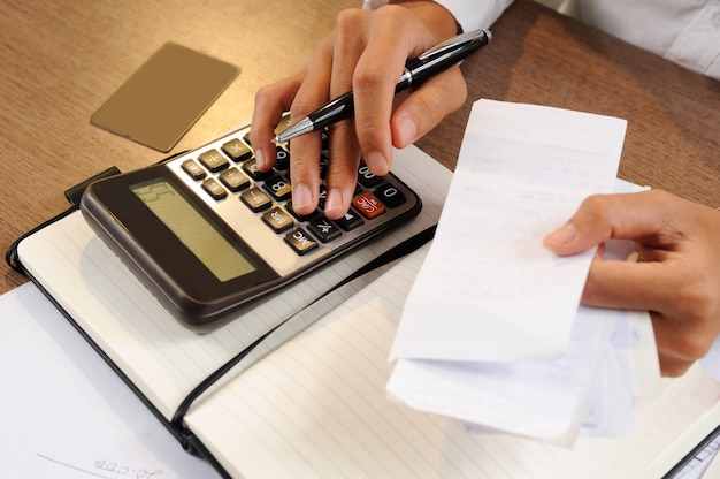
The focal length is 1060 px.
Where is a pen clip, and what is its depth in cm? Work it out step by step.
Location: (456, 43)
Edge pixels: (418, 56), (489, 31)
Apparent size = √((489 − 418)² + (56 − 31)²) = 75 px
Actual size ≈ 4.4 cm
Depth = focal length × actual size ÷ apparent size = 1060 × 4.4 ÷ 75 = 62.2 cm
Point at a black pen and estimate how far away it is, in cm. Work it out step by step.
Location: (408, 78)
Edge pixels: (275, 141), (489, 32)
Apparent size = √((489 − 275)² + (141 − 32)²) = 240 px
Actual size ≈ 13.6 cm
Depth = focal length × actual size ÷ apparent size = 1060 × 13.6 ÷ 240 = 60.1 cm
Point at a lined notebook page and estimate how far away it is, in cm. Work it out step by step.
Location: (153, 327)
Edge pixels: (77, 320), (436, 220)
Apparent size = √((436 − 77)² + (320 − 220)²) = 373 px
Actual size ≈ 18.8 cm
Depth = focal length × actual size ÷ apparent size = 1060 × 18.8 ÷ 373 = 53.4 cm
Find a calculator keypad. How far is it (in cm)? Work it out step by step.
Location: (277, 192)
Edge pixels: (181, 162), (399, 206)
Apparent size = √((399 − 181)² + (206 − 162)²) = 222 px
Actual size ≈ 12.1 cm
Depth = focal length × actual size ÷ apparent size = 1060 × 12.1 ÷ 222 = 57.8 cm
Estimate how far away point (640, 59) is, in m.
0.71
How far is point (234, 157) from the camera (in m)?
0.59
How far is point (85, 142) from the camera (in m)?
0.63
